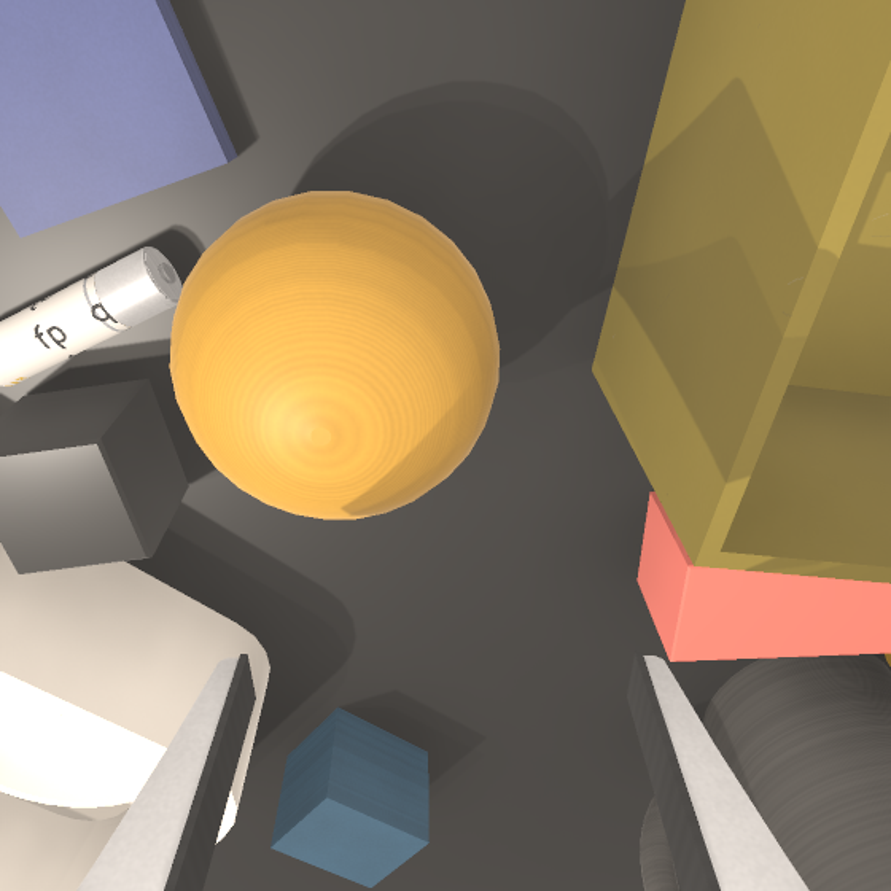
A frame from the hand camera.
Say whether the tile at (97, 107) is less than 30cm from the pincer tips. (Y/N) Y
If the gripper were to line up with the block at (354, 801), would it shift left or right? left
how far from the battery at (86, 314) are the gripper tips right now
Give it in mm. 115mm
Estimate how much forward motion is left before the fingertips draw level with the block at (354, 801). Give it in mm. 55mm
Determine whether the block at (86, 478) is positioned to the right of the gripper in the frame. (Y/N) N
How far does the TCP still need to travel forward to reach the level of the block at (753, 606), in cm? 5.5cm
